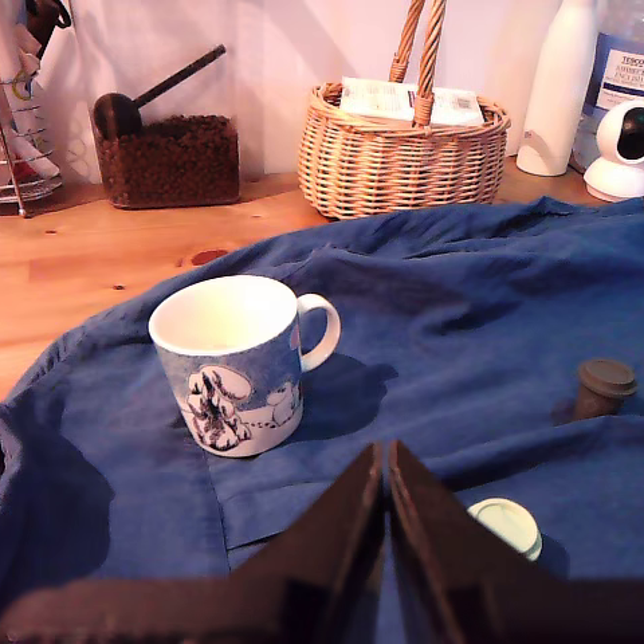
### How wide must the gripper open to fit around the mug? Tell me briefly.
It measures about 111 mm.

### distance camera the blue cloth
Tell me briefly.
Roughly 484 mm from the viewpoint.

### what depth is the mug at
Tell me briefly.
That's 375 mm.

